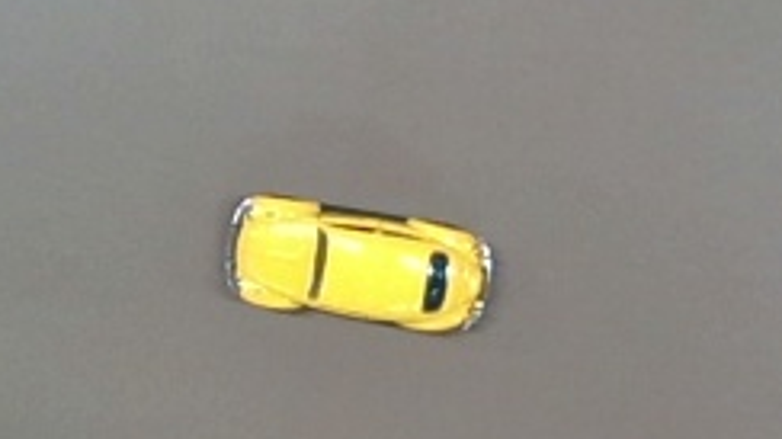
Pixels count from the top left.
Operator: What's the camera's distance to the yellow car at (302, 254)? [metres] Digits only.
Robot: 0.517
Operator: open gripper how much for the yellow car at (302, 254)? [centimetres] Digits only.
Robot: 4.3
